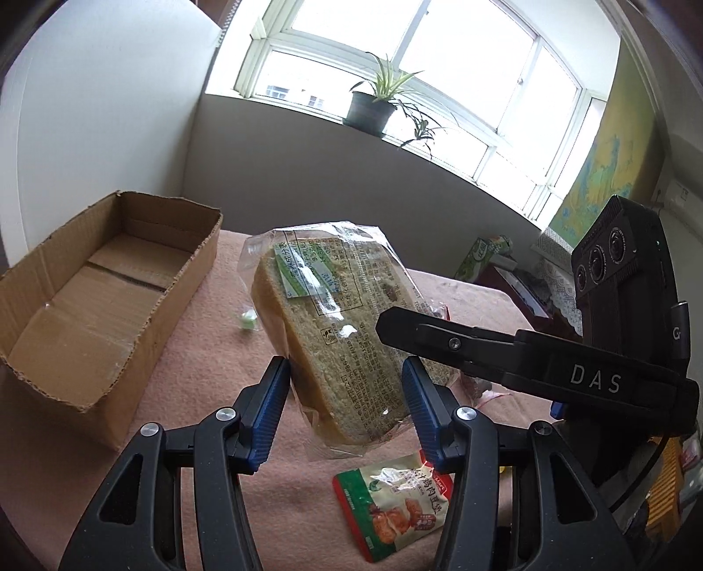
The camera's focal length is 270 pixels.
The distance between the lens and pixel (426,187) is 84.6 centimeters.
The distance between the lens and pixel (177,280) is 17.0 centimeters.
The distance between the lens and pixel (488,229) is 101.1 centimeters.
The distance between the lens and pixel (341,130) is 68.1 centimeters.
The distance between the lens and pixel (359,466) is 17.4 centimeters.
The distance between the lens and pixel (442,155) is 154.5 centimeters.
